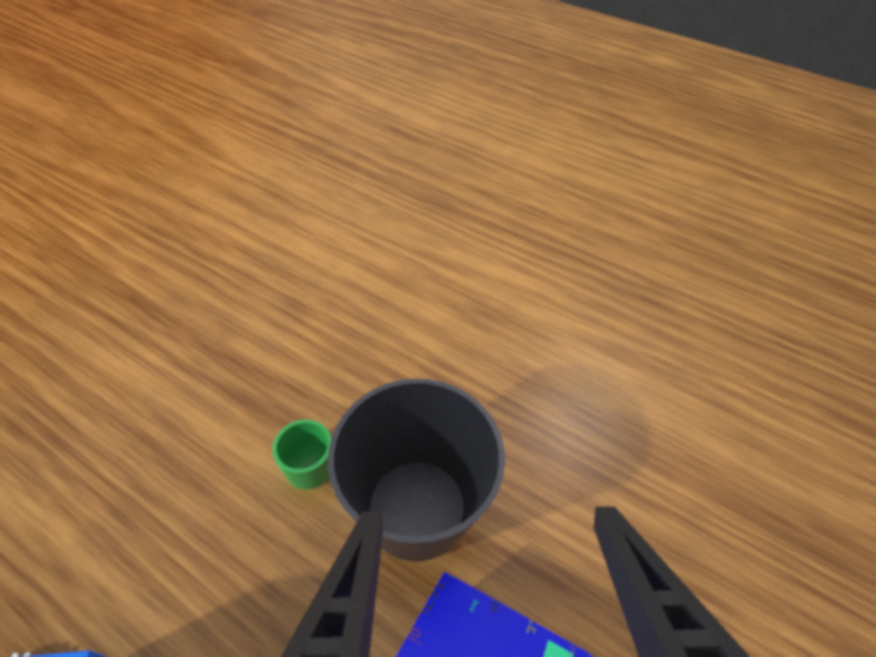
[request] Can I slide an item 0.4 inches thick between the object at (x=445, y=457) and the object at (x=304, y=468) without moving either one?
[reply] Yes.
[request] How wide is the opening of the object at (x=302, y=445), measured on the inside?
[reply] 1.2 inches.
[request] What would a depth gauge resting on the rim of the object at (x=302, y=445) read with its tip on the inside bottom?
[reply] 1.0 inches.
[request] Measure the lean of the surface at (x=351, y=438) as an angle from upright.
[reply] 10°.
